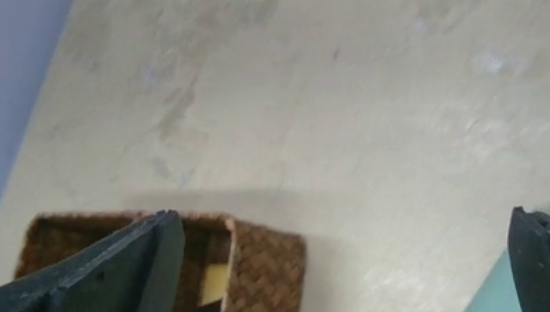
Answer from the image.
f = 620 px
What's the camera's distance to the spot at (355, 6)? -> About 50.5cm.
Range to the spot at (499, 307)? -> 36.1cm from the camera.
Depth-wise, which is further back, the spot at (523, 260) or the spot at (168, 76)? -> The spot at (168, 76).
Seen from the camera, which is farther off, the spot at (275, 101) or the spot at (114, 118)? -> It's the spot at (114, 118).
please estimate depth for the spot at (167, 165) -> Somewhere near 61.1cm.
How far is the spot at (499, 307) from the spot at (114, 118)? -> Looks like 47.0cm.
